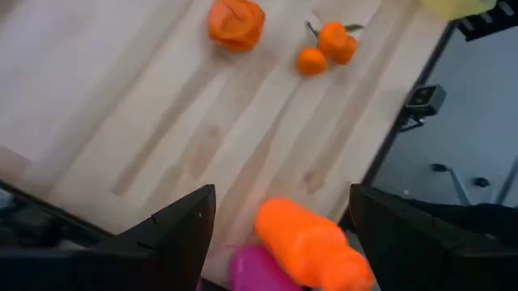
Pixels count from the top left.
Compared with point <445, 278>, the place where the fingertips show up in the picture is higher.
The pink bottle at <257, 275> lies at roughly 30.4 cm from the camera.
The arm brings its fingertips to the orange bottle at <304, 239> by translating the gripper 3.4 cm to the right, 12.4 cm down and 12.3 cm forward.
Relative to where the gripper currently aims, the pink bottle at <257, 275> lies 1.5 cm to the left and 18.8 cm down.
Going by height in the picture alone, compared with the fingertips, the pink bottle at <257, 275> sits lower.
